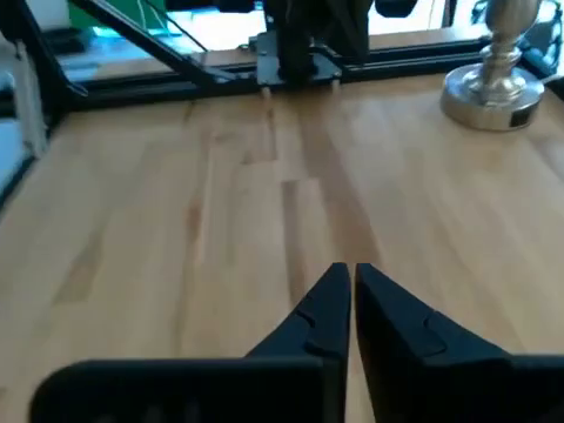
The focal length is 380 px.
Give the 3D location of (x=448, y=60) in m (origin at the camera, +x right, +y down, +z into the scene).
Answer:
(0.266, -0.242, 0.584)

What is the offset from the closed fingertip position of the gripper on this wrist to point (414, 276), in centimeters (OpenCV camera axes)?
(9.7, 4.0, 22.3)

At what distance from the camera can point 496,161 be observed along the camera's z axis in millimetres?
426

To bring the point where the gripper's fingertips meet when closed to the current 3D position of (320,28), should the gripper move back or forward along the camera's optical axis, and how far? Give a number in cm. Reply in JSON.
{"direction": "forward", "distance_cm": 19.3}

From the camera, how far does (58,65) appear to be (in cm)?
57.3

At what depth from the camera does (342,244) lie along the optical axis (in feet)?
1.202

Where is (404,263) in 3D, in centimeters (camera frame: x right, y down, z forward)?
(11.3, 4.8, 34.1)

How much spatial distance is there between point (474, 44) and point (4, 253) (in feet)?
2.347

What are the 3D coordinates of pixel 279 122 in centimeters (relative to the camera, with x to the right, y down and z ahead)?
(-0.3, -12.4, 53.5)

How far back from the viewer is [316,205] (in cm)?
41.1

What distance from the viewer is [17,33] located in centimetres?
52.5

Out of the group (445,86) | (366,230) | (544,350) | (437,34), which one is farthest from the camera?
(437,34)

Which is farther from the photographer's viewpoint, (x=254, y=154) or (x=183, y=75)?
(x=183, y=75)

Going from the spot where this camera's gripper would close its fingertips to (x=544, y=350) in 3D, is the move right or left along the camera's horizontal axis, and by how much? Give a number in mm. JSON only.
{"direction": "right", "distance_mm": 177}

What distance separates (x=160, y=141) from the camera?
534mm

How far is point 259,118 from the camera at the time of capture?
0.550 m

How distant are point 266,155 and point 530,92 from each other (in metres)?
0.353

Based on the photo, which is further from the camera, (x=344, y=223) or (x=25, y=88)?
(x=25, y=88)

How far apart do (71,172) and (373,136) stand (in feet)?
1.265

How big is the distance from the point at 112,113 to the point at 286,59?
278 mm

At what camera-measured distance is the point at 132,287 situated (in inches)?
14.26

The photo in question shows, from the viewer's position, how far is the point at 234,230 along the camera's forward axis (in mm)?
398

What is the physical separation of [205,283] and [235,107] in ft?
1.034

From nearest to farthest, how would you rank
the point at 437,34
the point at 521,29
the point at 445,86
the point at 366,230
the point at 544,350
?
the point at 544,350, the point at 366,230, the point at 521,29, the point at 445,86, the point at 437,34

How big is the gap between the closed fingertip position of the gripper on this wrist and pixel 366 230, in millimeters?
276

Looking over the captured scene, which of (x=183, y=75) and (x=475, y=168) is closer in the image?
(x=475, y=168)
